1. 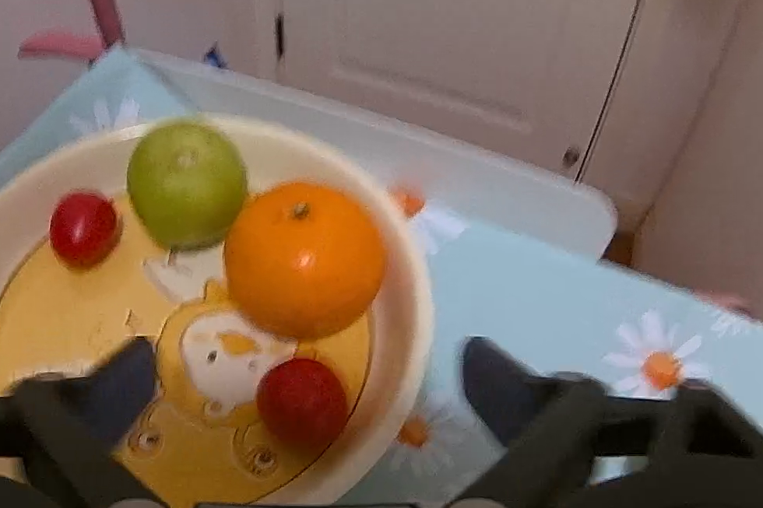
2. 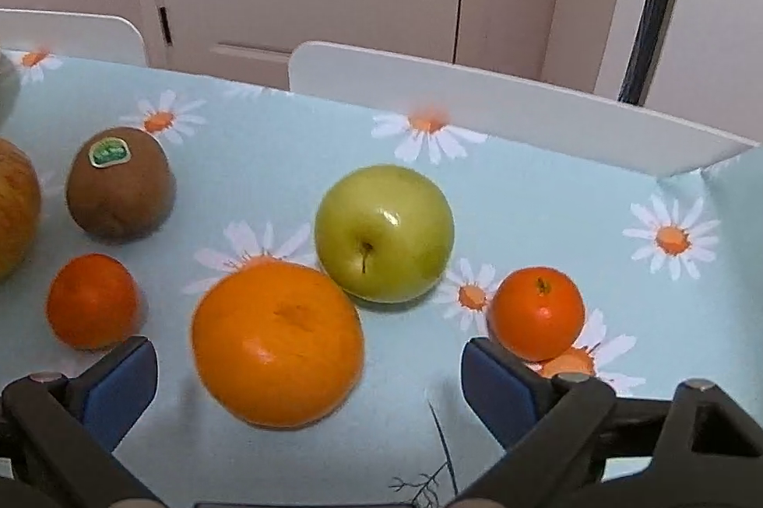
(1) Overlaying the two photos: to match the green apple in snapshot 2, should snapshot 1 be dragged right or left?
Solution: right
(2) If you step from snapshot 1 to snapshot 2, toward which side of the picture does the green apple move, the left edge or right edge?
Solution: right edge
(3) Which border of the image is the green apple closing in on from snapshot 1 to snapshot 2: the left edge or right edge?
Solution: right edge
